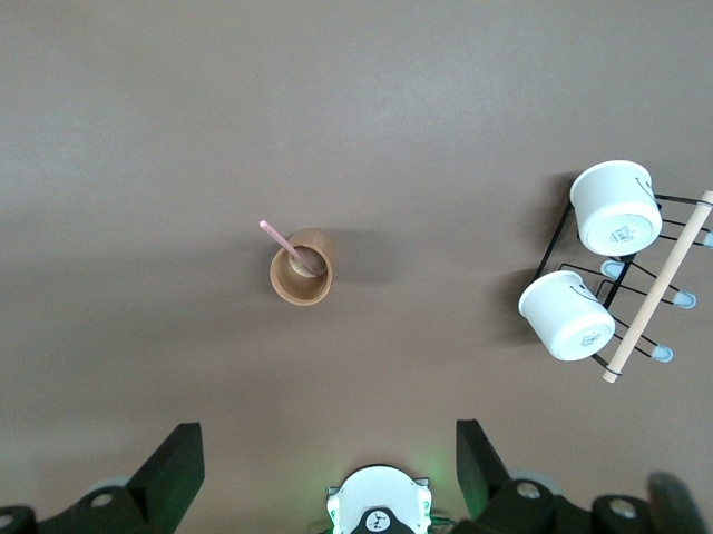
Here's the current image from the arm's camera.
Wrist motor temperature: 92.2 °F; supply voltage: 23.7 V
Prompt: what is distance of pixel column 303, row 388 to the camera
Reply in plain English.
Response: It's about 72.6 cm away.

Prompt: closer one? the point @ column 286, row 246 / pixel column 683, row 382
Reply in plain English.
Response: The point @ column 286, row 246 is closer to the camera.

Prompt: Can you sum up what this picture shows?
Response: A robot's camera looks down at a small brown cup holding a pink stick and a wire rack with two white mugs on it.

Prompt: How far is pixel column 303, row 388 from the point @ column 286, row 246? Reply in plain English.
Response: Close to 30.6 cm.

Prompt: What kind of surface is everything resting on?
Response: A smooth, plain greyish-brown surface

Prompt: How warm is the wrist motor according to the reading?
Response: 92.2 °F

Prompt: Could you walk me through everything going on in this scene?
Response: A small brown cup with a pink stick leaning in it stands on a plain greyish surface. To the right, two white mugs hang upside down on a black wire rack with a pale wooden bar. Along the bottom edge are dark gripper parts and a white rounded device with a greenish glow.

